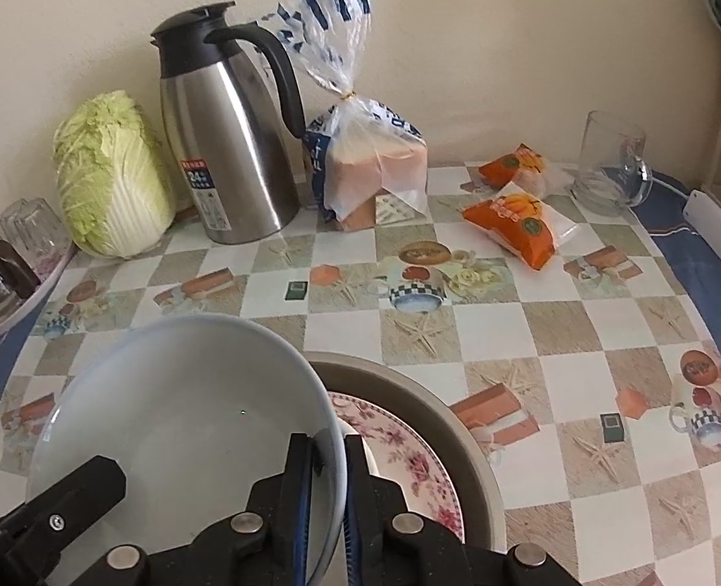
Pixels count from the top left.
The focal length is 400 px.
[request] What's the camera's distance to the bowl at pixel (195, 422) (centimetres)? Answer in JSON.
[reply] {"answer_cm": 13.8}
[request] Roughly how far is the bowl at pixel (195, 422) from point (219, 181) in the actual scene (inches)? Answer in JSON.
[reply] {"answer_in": 12.9}
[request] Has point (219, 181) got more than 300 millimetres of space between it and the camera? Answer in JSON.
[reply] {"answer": true}
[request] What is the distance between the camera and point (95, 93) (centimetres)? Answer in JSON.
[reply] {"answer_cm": 43.3}
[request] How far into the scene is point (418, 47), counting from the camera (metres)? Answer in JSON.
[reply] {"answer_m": 0.436}
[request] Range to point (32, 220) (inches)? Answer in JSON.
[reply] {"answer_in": 18.2}
